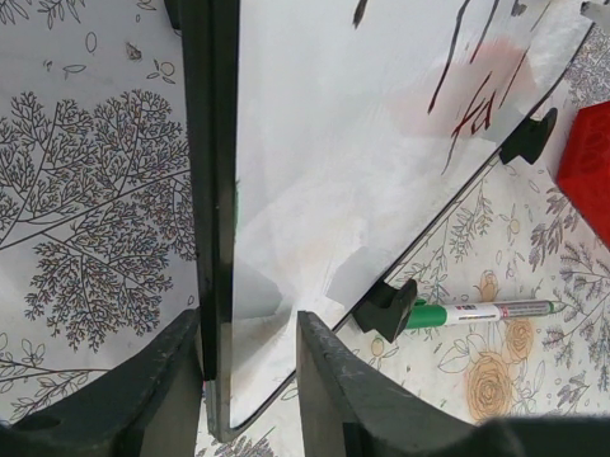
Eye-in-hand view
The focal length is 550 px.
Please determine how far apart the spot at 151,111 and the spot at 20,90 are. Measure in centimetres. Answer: 5 cm.
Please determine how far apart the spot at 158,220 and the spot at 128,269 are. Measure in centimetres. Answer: 2 cm.
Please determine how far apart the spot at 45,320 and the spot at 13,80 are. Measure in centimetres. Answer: 8 cm.
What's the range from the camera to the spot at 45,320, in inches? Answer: 7 in.
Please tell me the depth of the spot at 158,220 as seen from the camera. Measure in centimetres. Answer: 20 cm.
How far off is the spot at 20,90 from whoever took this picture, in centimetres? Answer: 17 cm.
